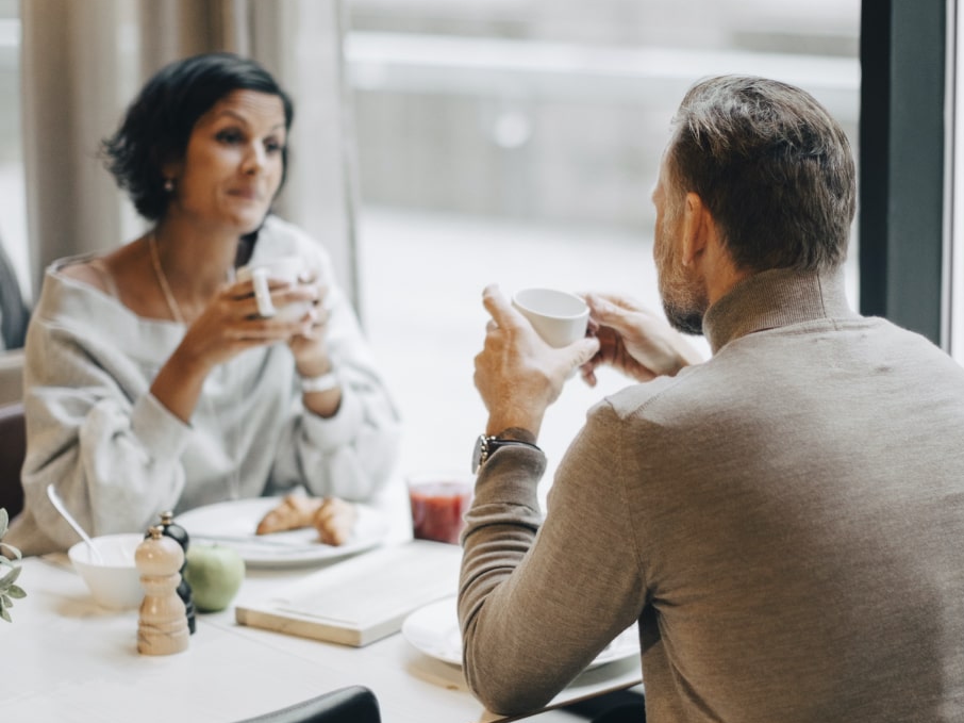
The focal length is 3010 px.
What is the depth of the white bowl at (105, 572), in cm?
338.0
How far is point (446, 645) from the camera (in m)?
3.258
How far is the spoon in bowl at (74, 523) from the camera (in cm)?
340.3
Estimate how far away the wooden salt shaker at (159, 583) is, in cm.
325.7
